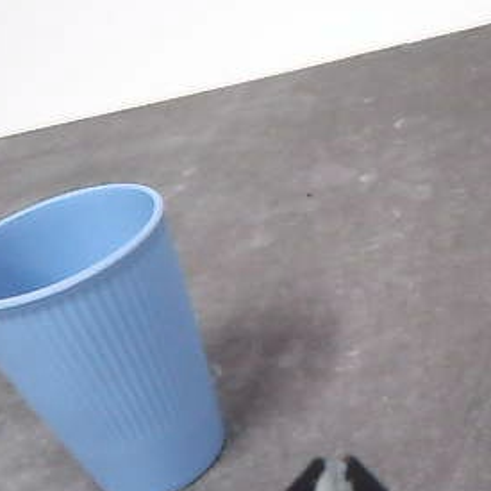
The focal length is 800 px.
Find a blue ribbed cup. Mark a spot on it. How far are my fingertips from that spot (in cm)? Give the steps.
Where the fingertips would meet: at (334, 477), depth ≈ 13.4 cm
Blue ribbed cup: at (68, 290), depth ≈ 25.5 cm
Ahead = object depth - fingertip depth = 25.5 - 13.4 = 12.1 cm
Right of the fingertips ≈ -8.4 cm
Down from the fingertips ≈ -3.6 cm
Distance = √(ahead² + right² + down²) = √(12.1² + (-8.4)² + (-3.6)²) = 15.2 cm
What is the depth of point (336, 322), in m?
0.388
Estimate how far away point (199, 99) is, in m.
0.753
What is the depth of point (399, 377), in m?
0.340
